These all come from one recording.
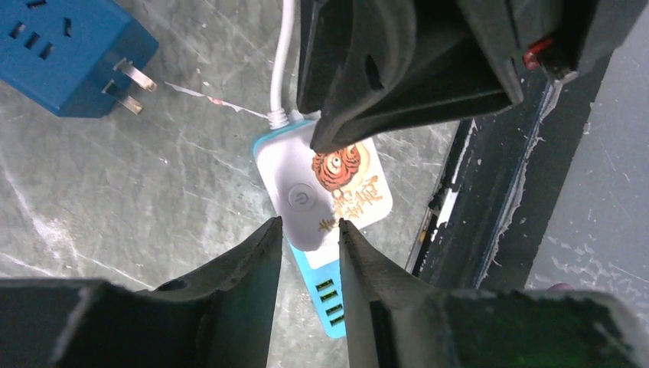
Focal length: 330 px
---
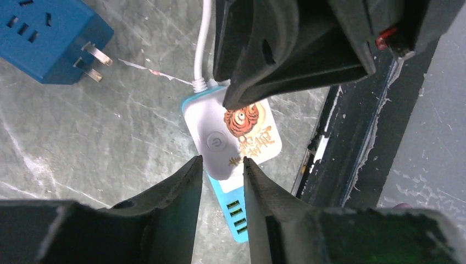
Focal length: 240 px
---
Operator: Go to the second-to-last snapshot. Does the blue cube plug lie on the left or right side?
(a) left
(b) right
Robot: a
